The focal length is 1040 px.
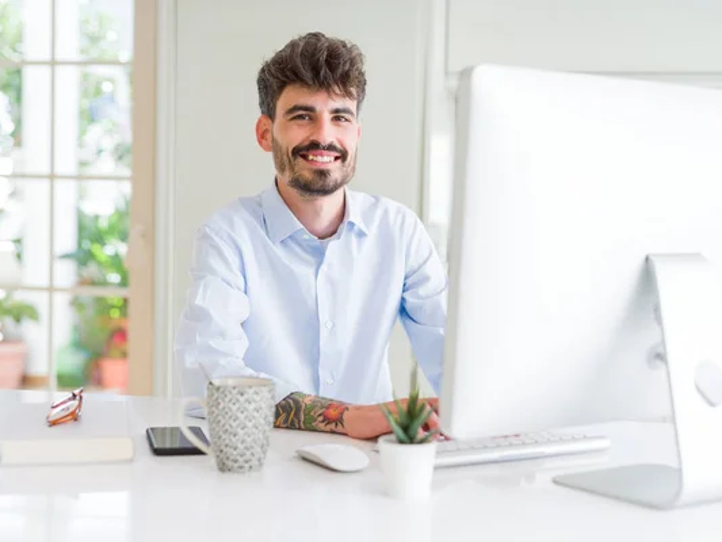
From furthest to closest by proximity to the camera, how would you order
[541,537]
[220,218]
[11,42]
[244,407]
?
[11,42] > [220,218] > [244,407] > [541,537]

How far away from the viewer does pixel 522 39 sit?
304cm

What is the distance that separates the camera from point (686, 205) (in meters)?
1.18

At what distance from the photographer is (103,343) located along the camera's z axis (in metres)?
3.42

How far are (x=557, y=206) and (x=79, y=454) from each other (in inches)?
26.2

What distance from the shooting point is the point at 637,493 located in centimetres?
120

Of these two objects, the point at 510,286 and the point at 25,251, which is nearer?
the point at 510,286

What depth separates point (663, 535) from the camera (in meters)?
1.06

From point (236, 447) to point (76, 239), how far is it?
2.32 m

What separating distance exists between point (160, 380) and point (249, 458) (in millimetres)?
1980

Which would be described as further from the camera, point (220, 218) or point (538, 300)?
point (220, 218)

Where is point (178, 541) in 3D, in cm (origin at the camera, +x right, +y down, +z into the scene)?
(-18, 26, 99)

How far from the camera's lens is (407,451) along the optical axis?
45.3 inches

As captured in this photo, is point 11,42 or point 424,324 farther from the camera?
point 11,42

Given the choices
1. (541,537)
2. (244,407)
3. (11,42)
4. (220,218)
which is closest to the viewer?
(541,537)

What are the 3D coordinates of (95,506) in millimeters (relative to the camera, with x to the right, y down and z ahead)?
(-285, 252, 1113)

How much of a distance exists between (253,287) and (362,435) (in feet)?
2.02

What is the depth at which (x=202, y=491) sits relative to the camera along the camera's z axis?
3.88 ft

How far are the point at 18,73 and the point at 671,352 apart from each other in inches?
110

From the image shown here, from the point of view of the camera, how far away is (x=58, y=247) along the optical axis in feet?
11.2

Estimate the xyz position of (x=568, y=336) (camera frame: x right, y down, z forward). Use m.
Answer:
(0.23, 0.07, 1.14)

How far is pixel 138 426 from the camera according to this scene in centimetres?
154

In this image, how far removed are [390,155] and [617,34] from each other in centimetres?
74
